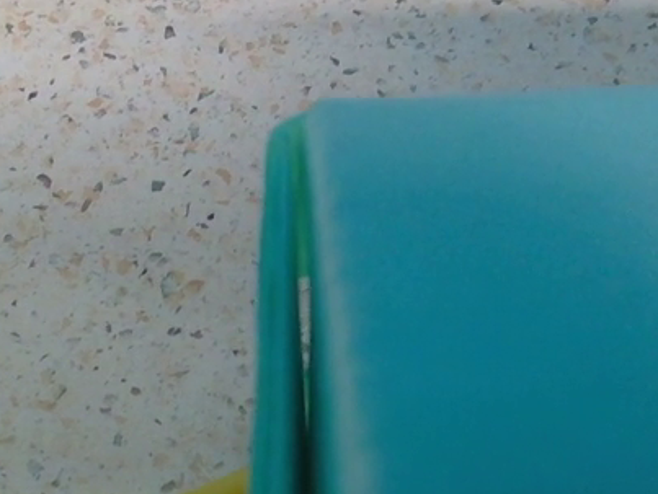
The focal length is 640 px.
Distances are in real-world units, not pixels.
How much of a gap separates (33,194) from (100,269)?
0.024m

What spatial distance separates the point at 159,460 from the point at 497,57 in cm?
11.8

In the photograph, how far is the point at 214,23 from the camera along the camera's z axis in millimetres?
155

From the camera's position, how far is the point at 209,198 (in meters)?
0.141

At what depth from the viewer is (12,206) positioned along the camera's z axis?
13.9cm

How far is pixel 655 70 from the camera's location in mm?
154

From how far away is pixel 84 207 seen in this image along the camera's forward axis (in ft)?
0.456

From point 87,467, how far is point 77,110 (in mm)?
80

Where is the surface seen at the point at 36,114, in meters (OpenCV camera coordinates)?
(-0.068, -0.031, 0.146)

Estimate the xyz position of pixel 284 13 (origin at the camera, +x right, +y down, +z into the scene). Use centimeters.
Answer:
(-1.1, -5.7, 15.6)

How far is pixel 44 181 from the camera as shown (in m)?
0.141

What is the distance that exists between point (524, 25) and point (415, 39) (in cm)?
2.7

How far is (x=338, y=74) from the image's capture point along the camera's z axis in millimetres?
152

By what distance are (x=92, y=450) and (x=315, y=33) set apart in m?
0.107

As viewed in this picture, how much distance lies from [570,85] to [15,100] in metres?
0.131

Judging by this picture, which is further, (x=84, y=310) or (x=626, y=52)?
(x=626, y=52)

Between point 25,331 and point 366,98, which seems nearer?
point 25,331

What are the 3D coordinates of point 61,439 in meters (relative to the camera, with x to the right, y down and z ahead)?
(-0.053, 0.038, 0.123)

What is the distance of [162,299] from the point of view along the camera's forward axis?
133mm

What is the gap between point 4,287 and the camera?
0.436ft
